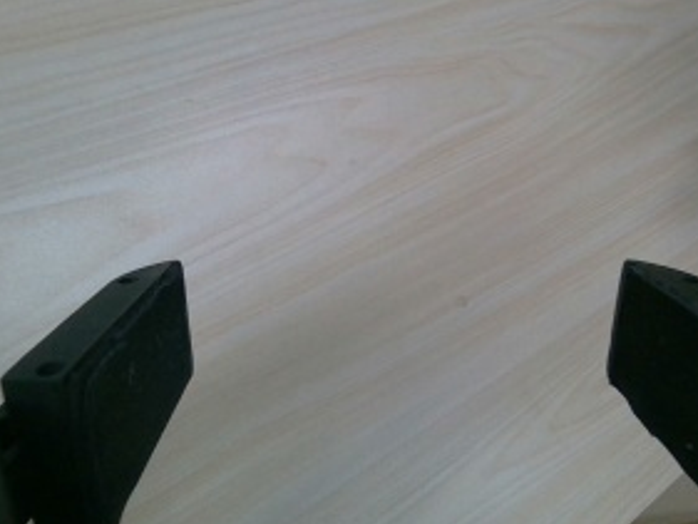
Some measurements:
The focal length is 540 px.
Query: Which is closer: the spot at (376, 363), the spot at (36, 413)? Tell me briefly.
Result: Looks like the spot at (36, 413).
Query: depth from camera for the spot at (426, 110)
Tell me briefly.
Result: Looks like 0.27 m.
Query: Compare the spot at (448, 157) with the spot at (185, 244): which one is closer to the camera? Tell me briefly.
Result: The spot at (185, 244) is in front.
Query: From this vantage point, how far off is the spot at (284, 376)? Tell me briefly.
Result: That's 0.23 m.
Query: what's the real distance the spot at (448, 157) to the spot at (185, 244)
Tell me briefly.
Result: roughly 0.13 m
